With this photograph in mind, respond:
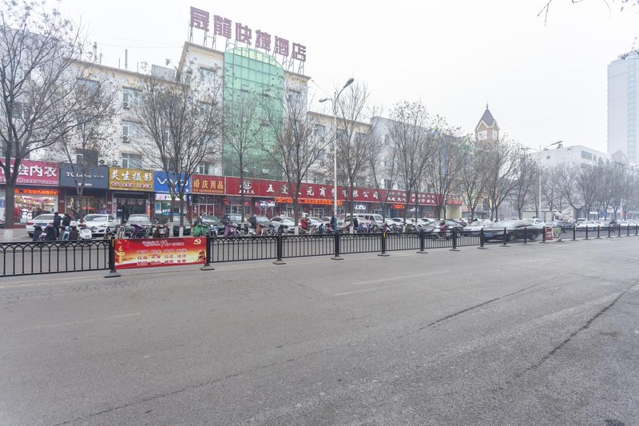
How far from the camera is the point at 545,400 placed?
2898 mm

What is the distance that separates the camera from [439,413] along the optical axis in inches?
105

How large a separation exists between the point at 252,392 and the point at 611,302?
23.5 ft

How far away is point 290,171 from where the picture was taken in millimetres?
27359

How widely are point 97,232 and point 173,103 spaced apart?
9.66m

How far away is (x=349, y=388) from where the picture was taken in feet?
9.99

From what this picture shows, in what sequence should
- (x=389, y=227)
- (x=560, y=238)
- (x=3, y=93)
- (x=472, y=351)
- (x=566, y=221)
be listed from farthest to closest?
(x=566, y=221) → (x=389, y=227) → (x=560, y=238) → (x=3, y=93) → (x=472, y=351)

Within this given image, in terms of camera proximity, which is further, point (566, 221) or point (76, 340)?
point (566, 221)

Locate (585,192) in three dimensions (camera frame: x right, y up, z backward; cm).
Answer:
(3680, 288, -4503)

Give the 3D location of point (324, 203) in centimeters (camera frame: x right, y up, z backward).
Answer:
(61, 112, -3812)

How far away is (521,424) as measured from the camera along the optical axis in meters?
2.55

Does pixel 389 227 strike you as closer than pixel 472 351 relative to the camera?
No

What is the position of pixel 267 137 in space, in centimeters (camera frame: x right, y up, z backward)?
(-507, 735, -3147)

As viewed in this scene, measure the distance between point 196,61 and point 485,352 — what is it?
37193 millimetres

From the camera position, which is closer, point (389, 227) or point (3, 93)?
point (3, 93)

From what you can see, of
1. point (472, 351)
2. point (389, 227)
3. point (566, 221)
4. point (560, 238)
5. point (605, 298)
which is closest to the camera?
point (472, 351)

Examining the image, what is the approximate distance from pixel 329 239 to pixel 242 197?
14.2 meters

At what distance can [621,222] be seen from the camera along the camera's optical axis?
4866 centimetres

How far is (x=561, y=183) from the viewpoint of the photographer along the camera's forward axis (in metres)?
49.4

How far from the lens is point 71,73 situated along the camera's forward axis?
691 inches

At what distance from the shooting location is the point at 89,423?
2.56 m

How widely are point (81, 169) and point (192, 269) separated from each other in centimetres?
2049

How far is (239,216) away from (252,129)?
7.55m
